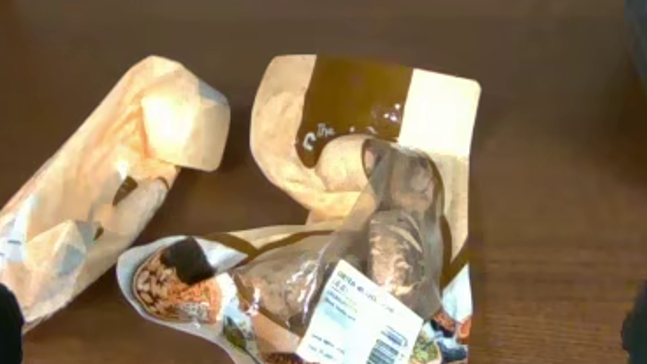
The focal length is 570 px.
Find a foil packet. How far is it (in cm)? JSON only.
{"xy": [145, 138], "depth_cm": 33.5}
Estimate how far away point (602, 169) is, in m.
0.326
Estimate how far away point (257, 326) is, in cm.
21.0
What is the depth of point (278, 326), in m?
0.210
